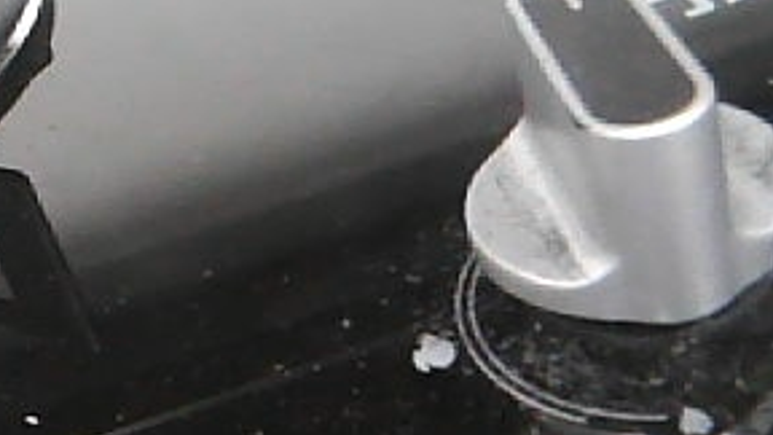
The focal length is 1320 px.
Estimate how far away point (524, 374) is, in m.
0.180
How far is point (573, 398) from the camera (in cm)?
17.4
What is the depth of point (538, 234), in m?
0.176
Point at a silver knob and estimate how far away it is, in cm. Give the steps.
Position in the image: (634, 200)
Endpoints: (610, 318), (670, 31)
Size in the image = sqrt((670 - 610)^2 + (318 - 31)^2) = 293 px
Physical size: about 3.6 cm
Distance from the camera = focal length * physical size / size in the image = 1320 * 3.6 / 293 = 16.2 cm
